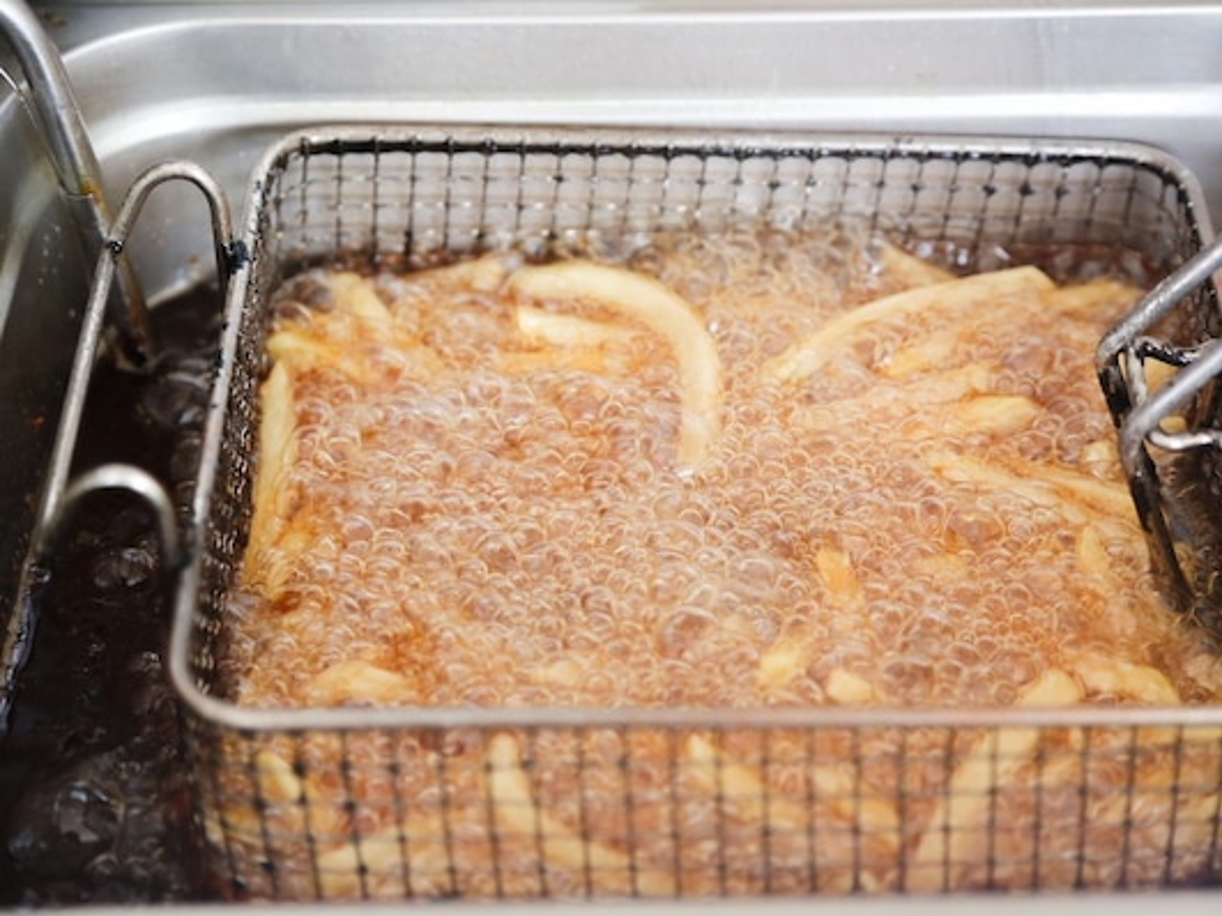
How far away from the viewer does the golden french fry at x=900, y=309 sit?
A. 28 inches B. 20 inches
B
